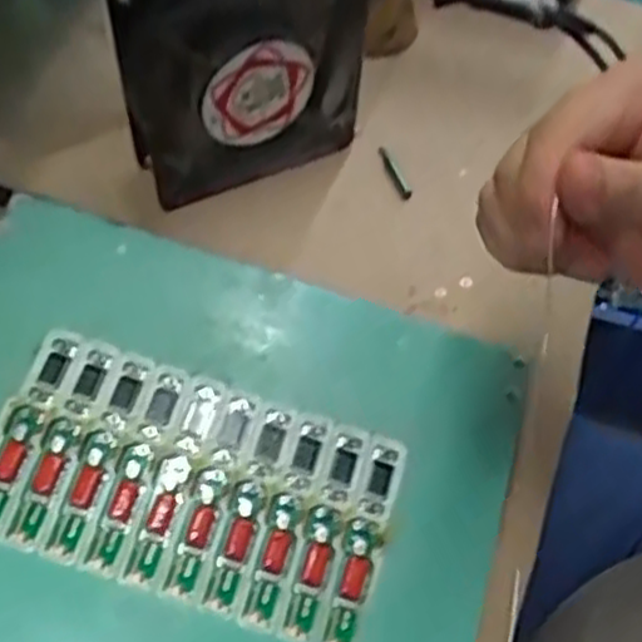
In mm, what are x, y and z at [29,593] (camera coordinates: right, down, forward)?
(-114, 106, 337)

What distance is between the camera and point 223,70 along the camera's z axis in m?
0.429

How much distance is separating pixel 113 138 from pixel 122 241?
11.9 centimetres

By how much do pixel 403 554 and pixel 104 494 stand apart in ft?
0.416

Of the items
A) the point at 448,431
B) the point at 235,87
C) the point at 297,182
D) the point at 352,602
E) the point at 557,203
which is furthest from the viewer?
the point at 297,182

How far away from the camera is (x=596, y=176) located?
0.324m

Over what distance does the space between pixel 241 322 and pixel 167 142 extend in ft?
0.386

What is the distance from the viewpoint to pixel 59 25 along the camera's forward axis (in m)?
0.466

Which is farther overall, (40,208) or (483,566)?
(40,208)

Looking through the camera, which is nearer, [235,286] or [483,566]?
[483,566]

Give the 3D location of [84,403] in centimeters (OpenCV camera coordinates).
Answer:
(-10.2, 3.5, 37.9)

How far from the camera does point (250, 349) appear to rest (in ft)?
1.326

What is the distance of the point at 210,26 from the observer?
0.430 m

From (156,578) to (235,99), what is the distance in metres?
0.235

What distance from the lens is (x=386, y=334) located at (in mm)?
417

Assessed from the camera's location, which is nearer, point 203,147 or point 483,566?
point 483,566

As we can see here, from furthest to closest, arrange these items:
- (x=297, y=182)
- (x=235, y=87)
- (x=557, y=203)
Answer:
(x=297, y=182)
(x=235, y=87)
(x=557, y=203)

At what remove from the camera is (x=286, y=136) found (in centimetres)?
49.2

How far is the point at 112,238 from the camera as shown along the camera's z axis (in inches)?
16.41

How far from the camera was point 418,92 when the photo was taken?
1.794ft

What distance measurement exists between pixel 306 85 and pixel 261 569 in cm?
24.4

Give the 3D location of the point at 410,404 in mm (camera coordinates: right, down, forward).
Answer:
(40, 37, 402)

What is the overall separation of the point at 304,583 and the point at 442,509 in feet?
0.226
